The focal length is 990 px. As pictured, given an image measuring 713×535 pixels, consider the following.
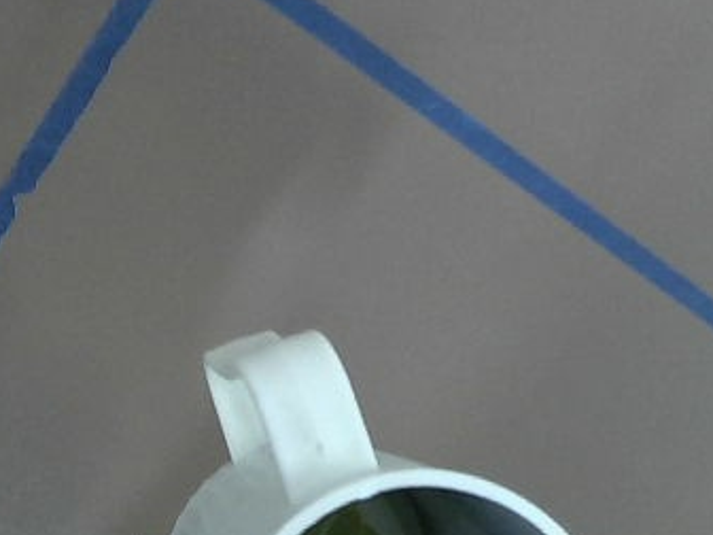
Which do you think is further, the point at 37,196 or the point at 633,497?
the point at 633,497

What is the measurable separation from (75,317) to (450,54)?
0.529 ft

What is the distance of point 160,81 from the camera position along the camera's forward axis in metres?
0.320

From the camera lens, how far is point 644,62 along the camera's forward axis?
37.8 cm

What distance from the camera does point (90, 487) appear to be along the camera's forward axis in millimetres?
371

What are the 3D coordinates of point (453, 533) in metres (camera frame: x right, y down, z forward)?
(0.023, 0.063, 0.235)

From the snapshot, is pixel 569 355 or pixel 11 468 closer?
pixel 11 468

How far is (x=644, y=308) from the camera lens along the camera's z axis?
42.6 centimetres

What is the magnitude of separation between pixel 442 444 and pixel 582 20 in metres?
0.179

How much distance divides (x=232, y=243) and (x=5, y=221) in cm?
7.9

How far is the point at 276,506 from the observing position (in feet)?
0.610

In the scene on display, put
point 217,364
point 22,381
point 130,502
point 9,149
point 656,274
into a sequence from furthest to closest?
point 656,274, point 130,502, point 22,381, point 9,149, point 217,364

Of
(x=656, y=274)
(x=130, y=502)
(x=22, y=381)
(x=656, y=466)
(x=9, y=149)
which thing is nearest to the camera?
(x=9, y=149)

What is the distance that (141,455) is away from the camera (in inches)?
14.69

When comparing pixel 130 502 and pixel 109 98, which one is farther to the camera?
pixel 130 502

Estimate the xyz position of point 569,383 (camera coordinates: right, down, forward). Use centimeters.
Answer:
(9.1, 5.0, 42.9)

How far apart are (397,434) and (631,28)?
0.594 ft

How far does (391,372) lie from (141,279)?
0.111 meters

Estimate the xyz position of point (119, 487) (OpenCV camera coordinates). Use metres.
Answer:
(-0.091, 0.085, 0.375)

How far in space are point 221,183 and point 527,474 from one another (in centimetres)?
20.0

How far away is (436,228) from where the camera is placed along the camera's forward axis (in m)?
0.377

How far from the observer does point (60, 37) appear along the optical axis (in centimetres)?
30.4

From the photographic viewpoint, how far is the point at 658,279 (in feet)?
1.384
